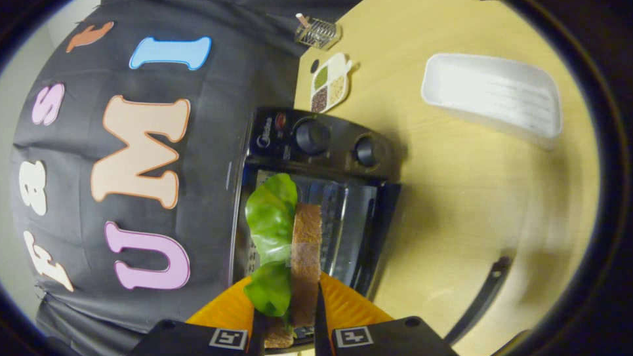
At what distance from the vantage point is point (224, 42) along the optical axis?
1.804ft

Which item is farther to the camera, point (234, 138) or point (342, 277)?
point (234, 138)

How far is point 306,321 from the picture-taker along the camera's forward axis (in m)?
0.095

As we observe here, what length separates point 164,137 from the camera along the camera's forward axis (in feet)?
1.657

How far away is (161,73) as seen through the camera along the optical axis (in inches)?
18.63

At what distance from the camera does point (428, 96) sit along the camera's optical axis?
178mm

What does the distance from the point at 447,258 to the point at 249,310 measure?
0.202m

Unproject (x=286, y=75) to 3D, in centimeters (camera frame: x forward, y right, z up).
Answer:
(65.8, -9.0, 40.5)

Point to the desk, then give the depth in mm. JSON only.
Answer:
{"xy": [456, 206], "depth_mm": 189}

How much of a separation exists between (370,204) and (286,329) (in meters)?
0.197

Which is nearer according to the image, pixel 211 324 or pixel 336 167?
pixel 211 324

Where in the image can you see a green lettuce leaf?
[271,233]

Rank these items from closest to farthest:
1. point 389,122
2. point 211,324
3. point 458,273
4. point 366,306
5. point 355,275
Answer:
point 211,324 → point 366,306 → point 458,273 → point 355,275 → point 389,122

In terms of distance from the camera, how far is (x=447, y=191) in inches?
8.05

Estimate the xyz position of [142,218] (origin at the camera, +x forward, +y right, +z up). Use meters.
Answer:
(0.485, -0.523, -0.137)

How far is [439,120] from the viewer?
0.720ft

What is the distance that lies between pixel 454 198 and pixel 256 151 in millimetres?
205

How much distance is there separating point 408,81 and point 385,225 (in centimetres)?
23.2

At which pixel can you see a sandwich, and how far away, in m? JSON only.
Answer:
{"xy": [304, 258], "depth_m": 0.112}

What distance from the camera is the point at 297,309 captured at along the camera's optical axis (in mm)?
98

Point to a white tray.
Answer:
[492,98]
